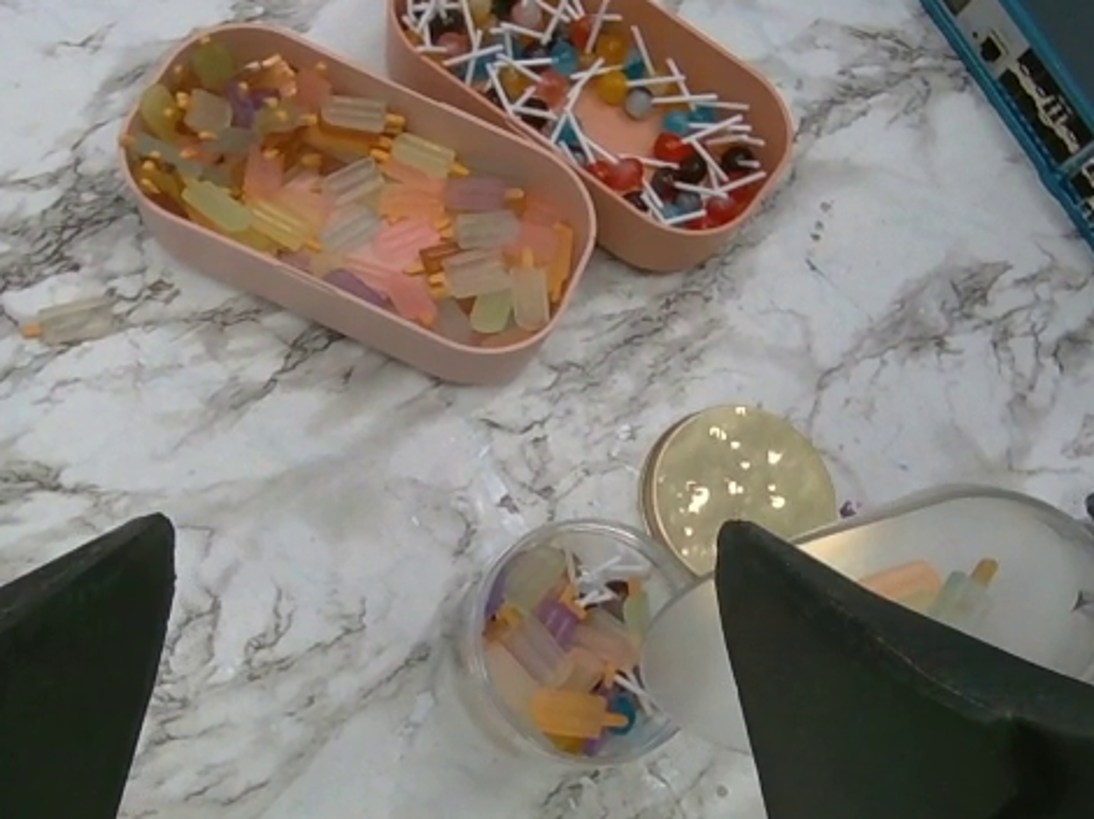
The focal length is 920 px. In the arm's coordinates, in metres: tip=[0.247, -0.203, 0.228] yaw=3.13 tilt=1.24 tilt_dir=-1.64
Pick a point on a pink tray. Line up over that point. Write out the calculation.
Pink tray: at (480, 145)
Going straight down, the gripper lands at: (376, 670)
Gap right in the image ≈ 0.035 m
Gap up in the image ≈ 0.215 m
Image right, in the arm's axes = (cos(yaw), sin(yaw)) = (cos(3.13), sin(3.13)) = (-1.000, 0.012)
Image up, in the arm's axes = (-sin(yaw), cos(yaw)) = (-0.012, -1.000)
Move = gap right * image right + gap up * image up = 0.035 * (-1.000, 0.012) + 0.215 * (-0.012, -1.000) = (-0.038, -0.215) m
Goal = tip + move = (0.247, -0.203) + (-0.038, -0.215) = (0.209, -0.418) m
Distance to move = sqrt((-0.038)^2 + (-0.215)^2) = 0.218 m
Lined up already (within 0.02 m)? 0.218 >= 0.02, so no
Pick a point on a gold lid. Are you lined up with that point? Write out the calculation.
Gold lid: at (734, 461)
Going straight down, the gripper lands at: (376, 670)
Gap right in the image ≈ 0.148 m
Gap up in the image ≈ 0.086 m
Image right, in the arm's axes = (cos(yaw), sin(yaw)) = (cos(3.13), sin(3.13)) = (-1.000, 0.012)
Image up, in the arm's axes = (-sin(yaw), cos(yaw)) = (-0.012, -1.000)
Move = gap right * image right + gap up * image up = 0.148 * (-1.000, 0.012) + 0.086 * (-0.012, -1.000) = (-0.149, -0.084) m
Goal = tip + move = (0.247, -0.203) + (-0.149, -0.084) = (0.098, -0.287) m
Distance to move = sqrt((-0.149)^2 + (-0.084)^2) = 0.171 m
Lined up (within 0.02 m)? 0.171 >= 0.02, so no
